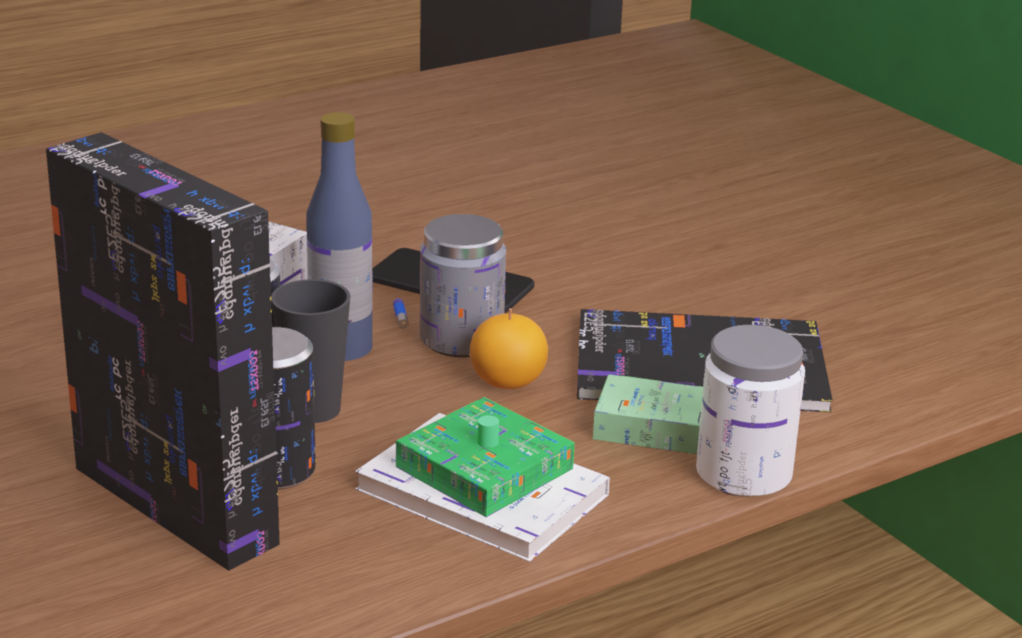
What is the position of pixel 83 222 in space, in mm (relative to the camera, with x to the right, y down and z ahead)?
(-326, -74, 1390)

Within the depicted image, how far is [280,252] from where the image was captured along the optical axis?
5.708ft

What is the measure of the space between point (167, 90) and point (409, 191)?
207.4 centimetres

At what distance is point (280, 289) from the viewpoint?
1.587 meters

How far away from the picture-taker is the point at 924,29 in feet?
7.437

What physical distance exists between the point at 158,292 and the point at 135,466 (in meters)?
0.180

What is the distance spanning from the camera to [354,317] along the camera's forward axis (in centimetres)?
169.1

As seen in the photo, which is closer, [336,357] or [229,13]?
[336,357]

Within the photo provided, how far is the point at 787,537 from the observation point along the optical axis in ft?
8.317

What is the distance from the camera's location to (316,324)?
1.551 meters

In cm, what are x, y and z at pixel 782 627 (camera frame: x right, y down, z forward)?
(35.1, 39.8, 235.2)

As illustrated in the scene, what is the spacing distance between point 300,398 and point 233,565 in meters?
0.151

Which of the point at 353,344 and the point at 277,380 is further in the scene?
the point at 353,344

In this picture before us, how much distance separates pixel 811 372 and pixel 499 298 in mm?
298

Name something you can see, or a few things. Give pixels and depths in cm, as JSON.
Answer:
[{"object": "bottle", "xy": [342, 230], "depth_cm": 164.6}]

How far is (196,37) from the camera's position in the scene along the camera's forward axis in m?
4.319

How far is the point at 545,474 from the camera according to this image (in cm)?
149.0
